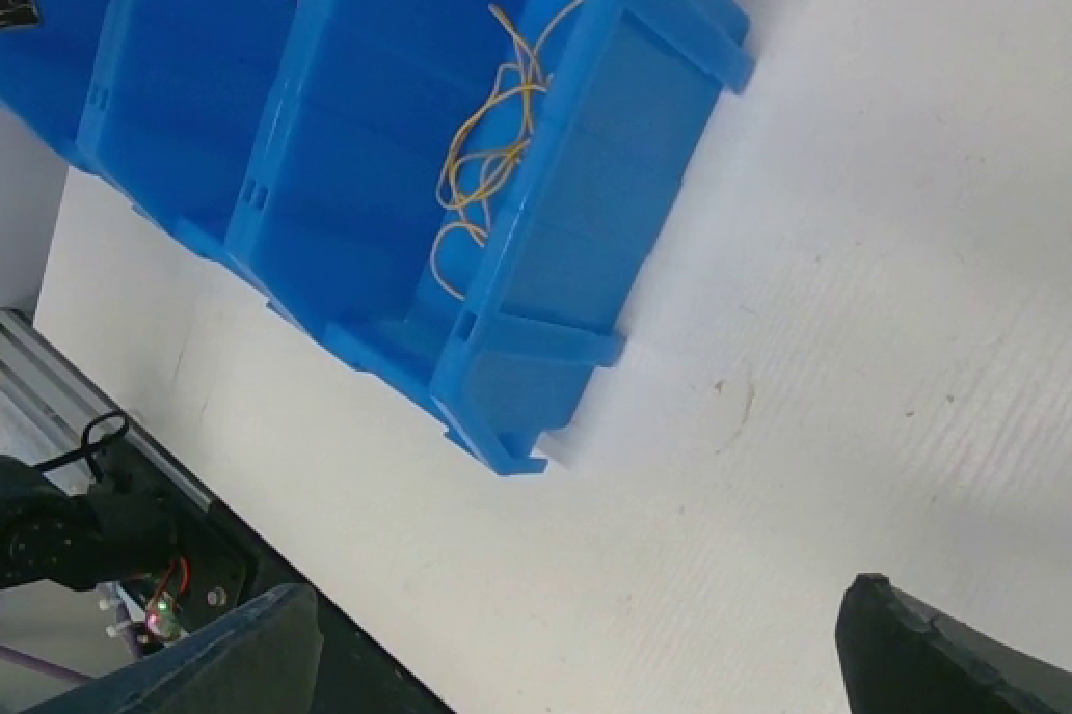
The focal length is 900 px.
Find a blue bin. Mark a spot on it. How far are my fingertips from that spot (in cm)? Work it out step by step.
Where the fingertips would meet: at (577, 597), depth ≈ 14.9 cm
Blue bin: at (397, 50), depth ≈ 41.7 cm
Ahead = object depth − fingertip depth = 41.7 − 14.9 = 26.8 cm
Right of the fingertips ≈ -8.6 cm
Down from the fingertips ≈ -22.3 cm
Distance = √(ahead² + right² + down²) = √(26.8² + (-8.6)² + (-22.3)²) = 35.9 cm
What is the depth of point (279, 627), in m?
0.128
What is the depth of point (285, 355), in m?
0.575
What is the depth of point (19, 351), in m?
0.766
